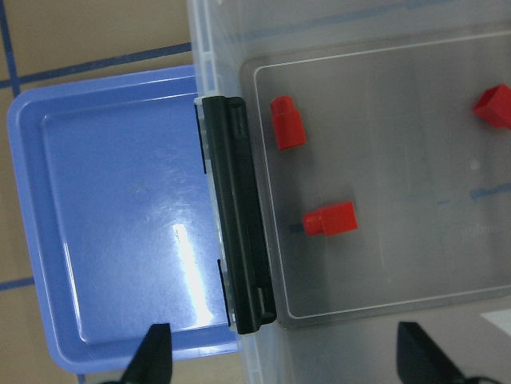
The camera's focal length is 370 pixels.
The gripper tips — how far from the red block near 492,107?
39.2 cm
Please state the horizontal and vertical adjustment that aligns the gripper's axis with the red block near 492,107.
right by 25.4 cm, up by 12.7 cm
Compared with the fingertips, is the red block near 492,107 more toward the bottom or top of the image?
top
